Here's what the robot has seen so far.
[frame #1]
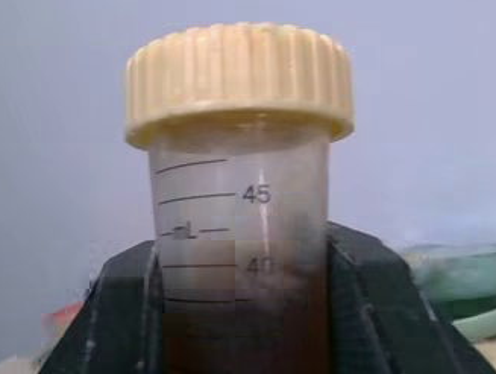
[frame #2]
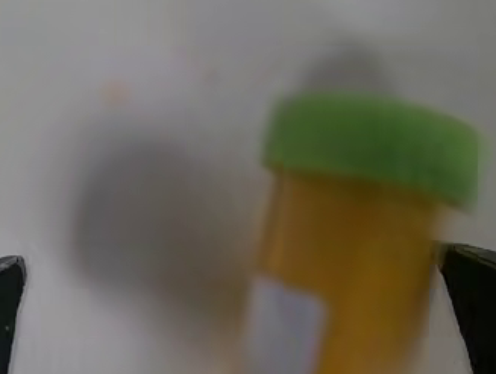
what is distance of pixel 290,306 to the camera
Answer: approx. 91 mm
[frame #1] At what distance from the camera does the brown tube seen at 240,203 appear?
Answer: approx. 78 mm
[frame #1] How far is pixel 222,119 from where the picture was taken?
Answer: approx. 78 mm
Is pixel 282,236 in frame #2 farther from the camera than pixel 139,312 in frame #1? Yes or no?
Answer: yes
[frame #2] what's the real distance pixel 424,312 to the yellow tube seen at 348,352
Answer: approx. 15 mm
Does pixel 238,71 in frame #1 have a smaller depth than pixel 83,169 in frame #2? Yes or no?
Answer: yes
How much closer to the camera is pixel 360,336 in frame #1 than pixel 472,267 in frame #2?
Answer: 22 mm
